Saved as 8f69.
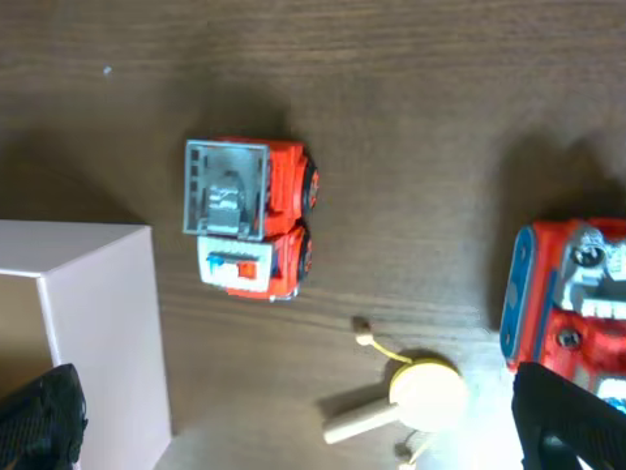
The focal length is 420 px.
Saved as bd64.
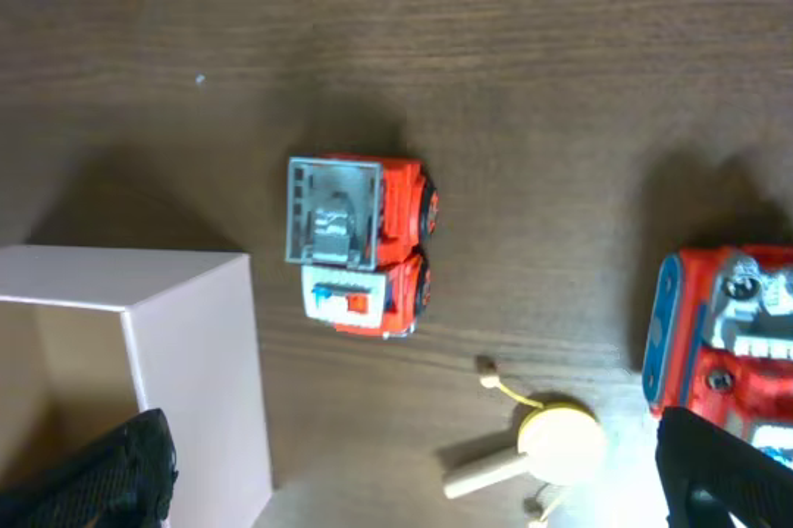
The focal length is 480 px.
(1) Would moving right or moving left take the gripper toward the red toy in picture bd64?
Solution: right
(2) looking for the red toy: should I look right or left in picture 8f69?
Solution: right
